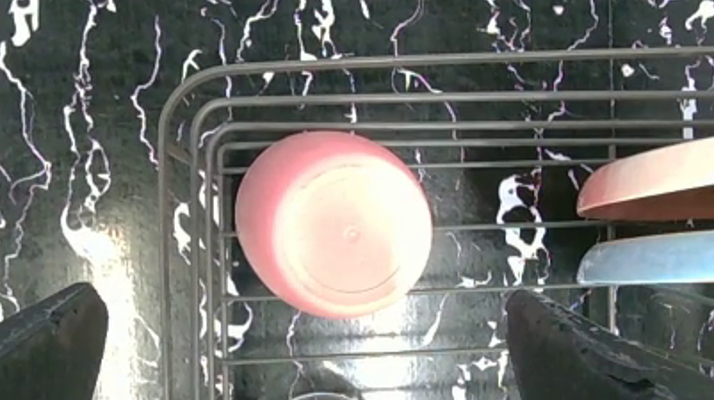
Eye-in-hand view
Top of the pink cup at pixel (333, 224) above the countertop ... 0.133 m
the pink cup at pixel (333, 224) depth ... 0.218 m
